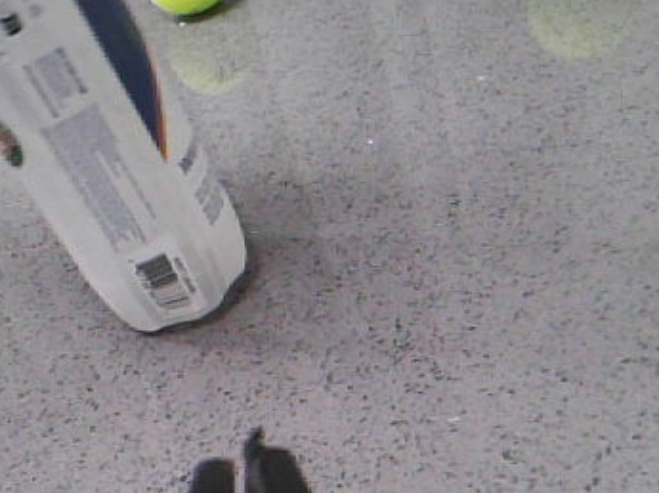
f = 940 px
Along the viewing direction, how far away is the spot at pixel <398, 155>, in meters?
0.486
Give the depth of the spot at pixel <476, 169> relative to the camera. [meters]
0.463
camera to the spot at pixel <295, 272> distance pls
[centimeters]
43.2
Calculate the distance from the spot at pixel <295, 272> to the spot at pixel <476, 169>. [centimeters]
10.3
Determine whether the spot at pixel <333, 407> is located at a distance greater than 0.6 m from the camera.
No.
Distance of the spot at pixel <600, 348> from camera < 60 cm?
Yes.
